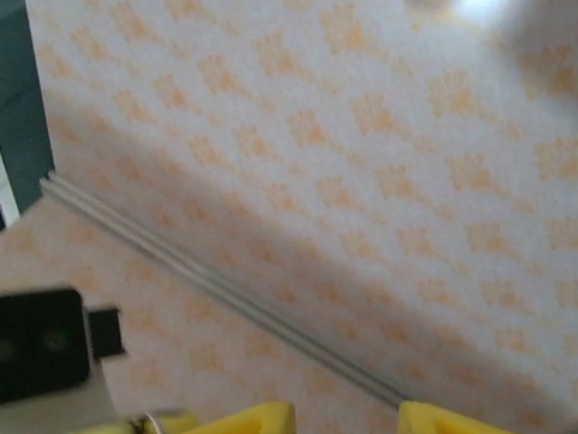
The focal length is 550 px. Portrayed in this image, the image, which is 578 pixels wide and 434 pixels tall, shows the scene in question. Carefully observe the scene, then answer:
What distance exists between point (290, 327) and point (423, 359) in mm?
238

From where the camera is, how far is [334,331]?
0.935 metres

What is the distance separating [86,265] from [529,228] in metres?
0.727

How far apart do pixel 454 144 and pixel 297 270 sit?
1.243ft

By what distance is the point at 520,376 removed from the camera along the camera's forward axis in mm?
762

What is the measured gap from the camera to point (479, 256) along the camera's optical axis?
0.644 metres

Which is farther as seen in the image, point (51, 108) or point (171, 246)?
point (171, 246)

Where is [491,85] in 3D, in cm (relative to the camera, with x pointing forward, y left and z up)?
(49.3, -18.6, 12.1)

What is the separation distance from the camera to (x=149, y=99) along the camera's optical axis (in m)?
0.761

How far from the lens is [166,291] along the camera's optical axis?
98.0 centimetres

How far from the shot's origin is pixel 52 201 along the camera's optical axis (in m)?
1.030

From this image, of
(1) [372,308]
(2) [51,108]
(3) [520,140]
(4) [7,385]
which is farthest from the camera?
(2) [51,108]

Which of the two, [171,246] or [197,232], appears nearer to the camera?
[197,232]

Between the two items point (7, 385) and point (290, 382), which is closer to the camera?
point (7, 385)

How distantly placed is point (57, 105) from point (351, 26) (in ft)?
1.780

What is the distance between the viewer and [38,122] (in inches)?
132.40

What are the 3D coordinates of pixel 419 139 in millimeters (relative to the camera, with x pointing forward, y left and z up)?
(575, -138, 82)

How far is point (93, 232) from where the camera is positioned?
39.89 inches

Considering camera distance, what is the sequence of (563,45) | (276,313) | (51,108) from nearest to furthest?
(563,45) < (51,108) < (276,313)

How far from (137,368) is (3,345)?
72.4 cm

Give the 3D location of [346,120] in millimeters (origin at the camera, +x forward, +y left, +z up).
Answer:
(610, -65, 106)

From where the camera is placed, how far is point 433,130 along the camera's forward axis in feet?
1.836

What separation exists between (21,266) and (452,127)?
746 mm
